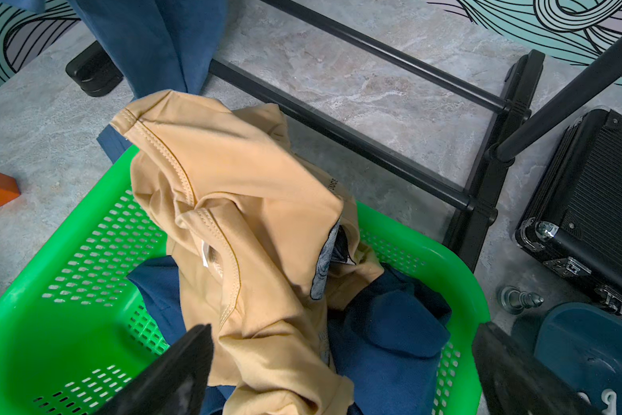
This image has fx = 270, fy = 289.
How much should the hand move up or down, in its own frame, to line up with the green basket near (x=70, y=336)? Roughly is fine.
0.15 meters down.

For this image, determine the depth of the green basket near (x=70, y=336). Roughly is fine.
Approximately 0.26 meters.

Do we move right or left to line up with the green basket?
Left.

